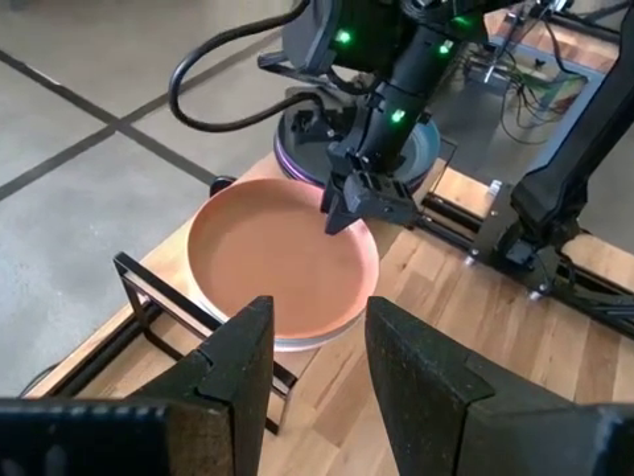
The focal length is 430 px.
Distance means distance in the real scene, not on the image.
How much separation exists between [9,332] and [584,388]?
61.04 inches

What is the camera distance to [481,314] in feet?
2.093

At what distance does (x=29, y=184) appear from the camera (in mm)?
1739

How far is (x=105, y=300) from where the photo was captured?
145.7 centimetres

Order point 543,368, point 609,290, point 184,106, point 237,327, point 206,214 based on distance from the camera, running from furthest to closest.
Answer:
point 184,106 > point 609,290 > point 543,368 > point 206,214 > point 237,327

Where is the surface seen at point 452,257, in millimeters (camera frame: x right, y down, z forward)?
(215, 31, 702)

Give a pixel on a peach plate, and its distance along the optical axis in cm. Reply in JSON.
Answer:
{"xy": [263, 265], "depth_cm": 42.3}

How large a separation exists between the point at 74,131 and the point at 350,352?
2.010m

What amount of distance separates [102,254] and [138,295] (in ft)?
4.236

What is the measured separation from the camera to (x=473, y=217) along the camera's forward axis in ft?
2.425

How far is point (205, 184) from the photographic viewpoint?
192.0cm

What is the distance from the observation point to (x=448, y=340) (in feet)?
0.269

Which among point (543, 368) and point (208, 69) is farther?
point (208, 69)

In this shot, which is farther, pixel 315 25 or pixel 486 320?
pixel 486 320

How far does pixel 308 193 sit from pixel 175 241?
0.153 m

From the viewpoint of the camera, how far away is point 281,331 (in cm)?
37.2

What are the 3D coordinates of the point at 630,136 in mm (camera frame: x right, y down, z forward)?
(2037, -658, 2917)

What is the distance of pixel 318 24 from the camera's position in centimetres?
29.1
